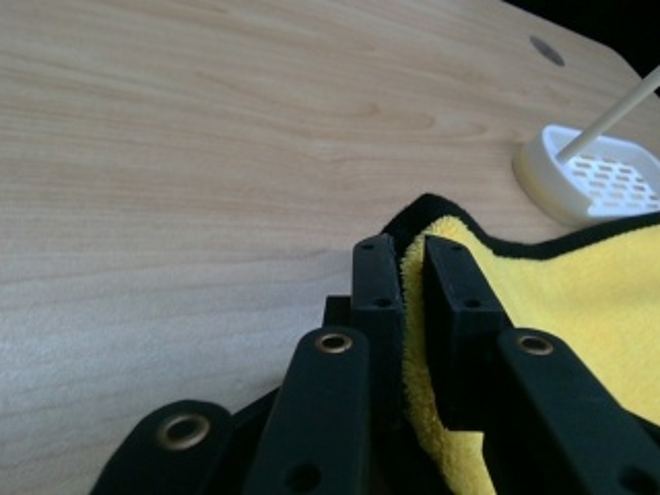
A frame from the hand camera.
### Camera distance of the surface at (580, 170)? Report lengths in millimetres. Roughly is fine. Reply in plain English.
Around 298 millimetres.

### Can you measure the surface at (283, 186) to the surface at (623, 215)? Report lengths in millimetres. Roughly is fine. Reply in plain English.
About 236 millimetres.

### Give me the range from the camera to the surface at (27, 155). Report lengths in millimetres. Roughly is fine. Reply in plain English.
Looks like 151 millimetres.

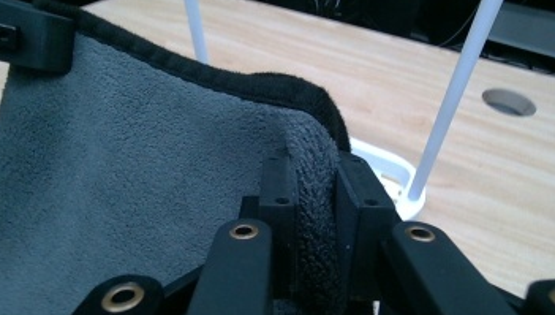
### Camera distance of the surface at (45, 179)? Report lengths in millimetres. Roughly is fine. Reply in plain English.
Around 148 millimetres.

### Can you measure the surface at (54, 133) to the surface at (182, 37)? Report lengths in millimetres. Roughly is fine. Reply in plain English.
About 318 millimetres.

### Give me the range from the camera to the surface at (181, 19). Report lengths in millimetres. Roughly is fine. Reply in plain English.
Looks like 475 millimetres.

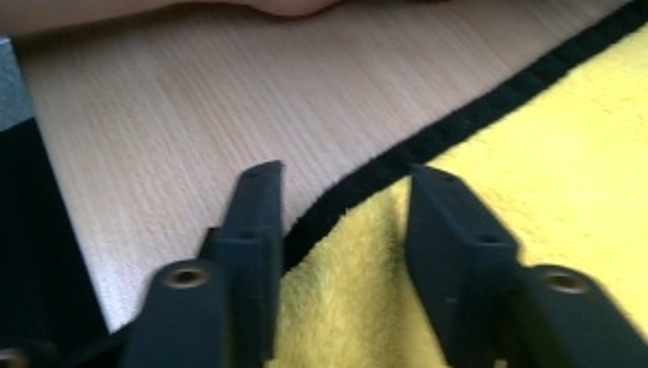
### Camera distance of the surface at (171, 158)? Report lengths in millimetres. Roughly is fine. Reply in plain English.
Around 132 millimetres.

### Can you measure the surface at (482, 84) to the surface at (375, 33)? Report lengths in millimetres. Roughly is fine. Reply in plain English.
About 38 millimetres.

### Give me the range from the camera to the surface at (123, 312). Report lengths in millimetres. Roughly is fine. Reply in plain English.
Looks like 96 millimetres.

